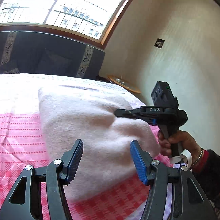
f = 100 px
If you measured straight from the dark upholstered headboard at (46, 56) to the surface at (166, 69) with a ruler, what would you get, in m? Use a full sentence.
A straight line from the dark upholstered headboard at (46, 56) to the surface at (166, 69) would be 1.665m long.
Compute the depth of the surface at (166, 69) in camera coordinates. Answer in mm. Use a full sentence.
The distance between the lens and the surface at (166, 69) is 1412mm.
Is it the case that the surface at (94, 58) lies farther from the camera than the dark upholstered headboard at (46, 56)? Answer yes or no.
Yes.
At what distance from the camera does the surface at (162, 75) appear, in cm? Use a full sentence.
In camera coordinates, the surface at (162, 75) has a depth of 147.0cm.
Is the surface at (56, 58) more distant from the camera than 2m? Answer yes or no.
No.
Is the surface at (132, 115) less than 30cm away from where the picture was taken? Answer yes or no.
Yes.
